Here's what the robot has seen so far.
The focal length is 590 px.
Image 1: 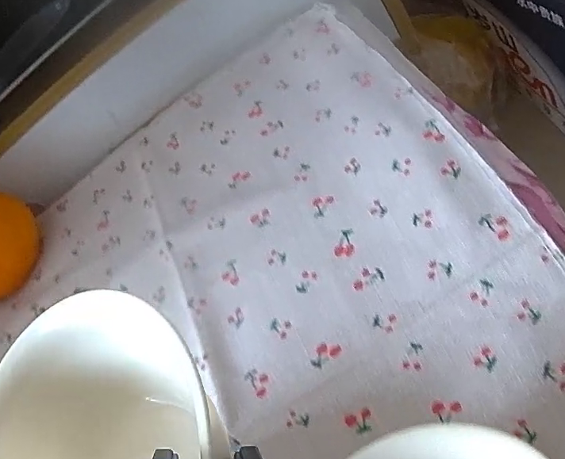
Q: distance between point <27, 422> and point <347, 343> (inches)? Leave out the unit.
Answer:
6.9
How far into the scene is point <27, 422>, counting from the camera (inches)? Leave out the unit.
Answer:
7.1
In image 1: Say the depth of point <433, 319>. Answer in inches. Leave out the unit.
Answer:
11.3
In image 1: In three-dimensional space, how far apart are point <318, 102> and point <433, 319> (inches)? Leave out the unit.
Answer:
7.7
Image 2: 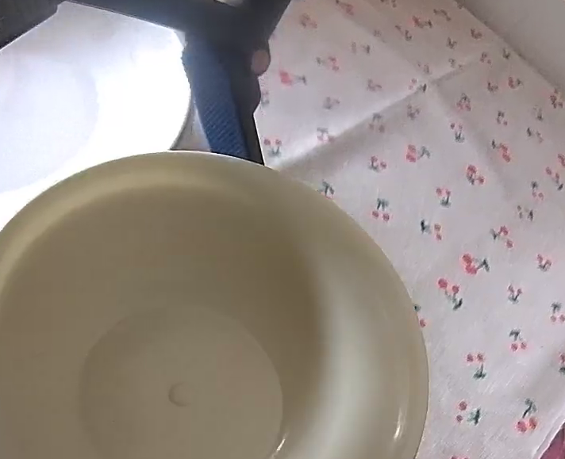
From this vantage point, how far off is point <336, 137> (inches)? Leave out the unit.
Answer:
13.2
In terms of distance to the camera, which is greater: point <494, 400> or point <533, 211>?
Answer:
point <533, 211>
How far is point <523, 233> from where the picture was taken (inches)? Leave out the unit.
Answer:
13.6
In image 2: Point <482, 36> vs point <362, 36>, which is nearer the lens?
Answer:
point <362, 36>
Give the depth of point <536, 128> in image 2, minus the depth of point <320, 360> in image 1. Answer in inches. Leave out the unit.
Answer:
4.3
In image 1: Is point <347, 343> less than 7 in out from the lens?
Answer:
no
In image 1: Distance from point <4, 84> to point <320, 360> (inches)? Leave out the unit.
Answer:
12.6
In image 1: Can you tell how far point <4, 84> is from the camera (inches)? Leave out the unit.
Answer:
16.5
